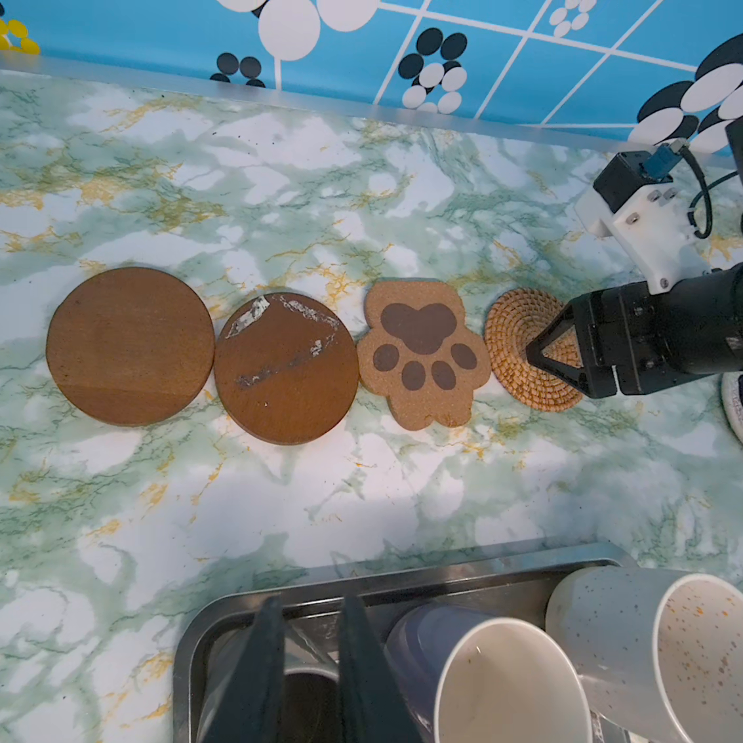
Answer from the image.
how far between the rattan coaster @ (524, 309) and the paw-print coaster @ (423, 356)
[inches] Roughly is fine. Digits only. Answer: 5
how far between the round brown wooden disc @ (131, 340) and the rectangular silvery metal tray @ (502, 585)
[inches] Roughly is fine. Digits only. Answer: 12
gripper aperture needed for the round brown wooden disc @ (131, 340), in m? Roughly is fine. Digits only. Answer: 0.11
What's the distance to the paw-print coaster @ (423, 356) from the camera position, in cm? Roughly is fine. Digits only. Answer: 36
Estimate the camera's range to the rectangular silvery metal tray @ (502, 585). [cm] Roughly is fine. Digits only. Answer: 32
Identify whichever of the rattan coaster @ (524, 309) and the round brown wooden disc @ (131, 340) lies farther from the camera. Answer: rattan coaster
